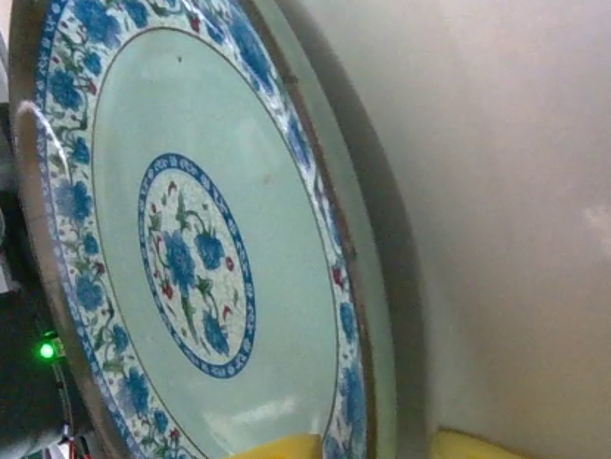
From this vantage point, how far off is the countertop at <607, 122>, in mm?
57 millimetres.

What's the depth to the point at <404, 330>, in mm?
87 millimetres.

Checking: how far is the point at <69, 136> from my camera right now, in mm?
161 millimetres.

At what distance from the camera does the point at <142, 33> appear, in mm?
121 millimetres.

